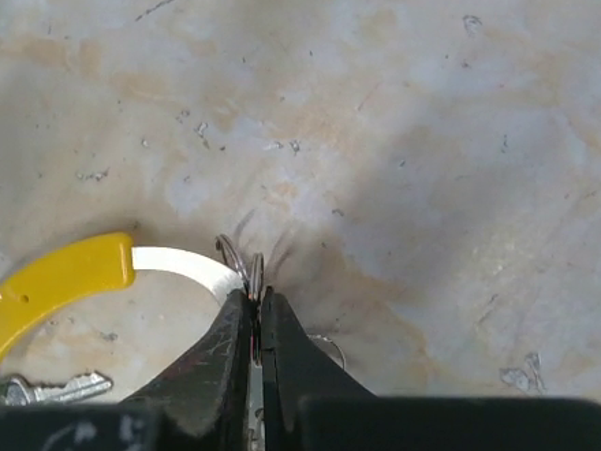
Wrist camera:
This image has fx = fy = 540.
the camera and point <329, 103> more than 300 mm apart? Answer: no
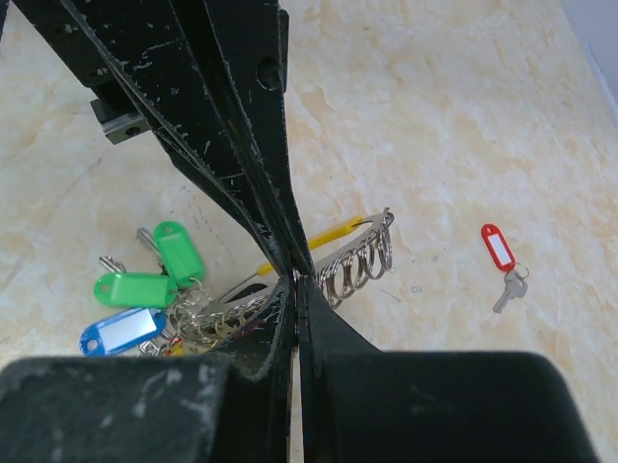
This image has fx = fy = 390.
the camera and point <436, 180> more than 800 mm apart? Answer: no
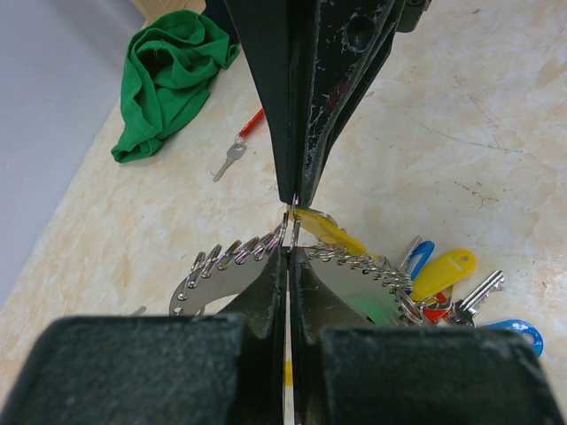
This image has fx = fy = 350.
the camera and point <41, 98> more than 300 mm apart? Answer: yes
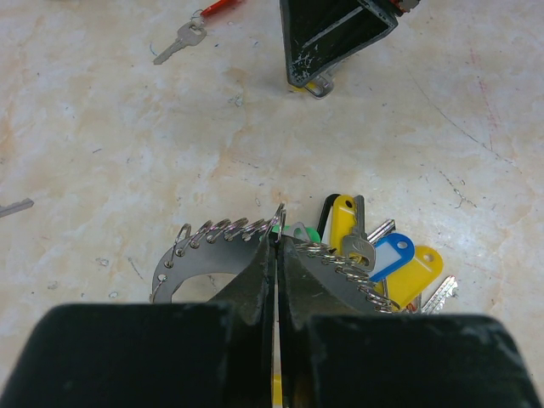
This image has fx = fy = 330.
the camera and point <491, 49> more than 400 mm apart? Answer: no
